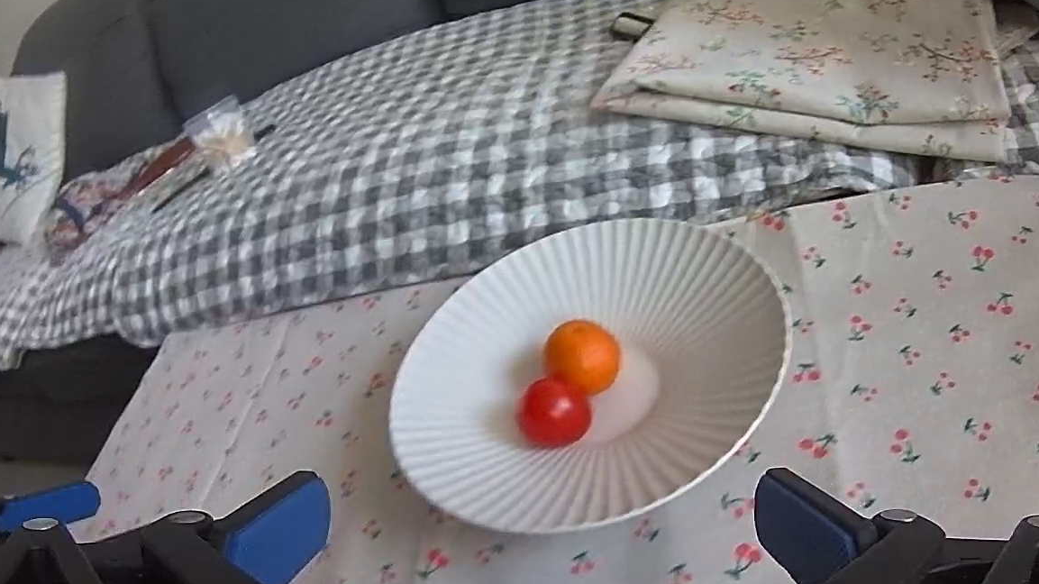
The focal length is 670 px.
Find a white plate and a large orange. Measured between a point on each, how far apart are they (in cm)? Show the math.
White plate: pixel (695, 312), depth ≈ 36.2 cm
Large orange: pixel (579, 352), depth ≈ 34.9 cm
Gap across the image ≈ 6.7 cm
Depth gap = 36.2 − 34.9 = 1.3 cm
Straight-line distance = √(gap across the image² + depth gap²) = √(6.7² + 1.3²) = 6.8 cm
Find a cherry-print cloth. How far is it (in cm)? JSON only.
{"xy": [990, 360], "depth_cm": 28.2}
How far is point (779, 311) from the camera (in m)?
0.314
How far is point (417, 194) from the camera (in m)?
0.516
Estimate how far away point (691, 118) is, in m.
0.454
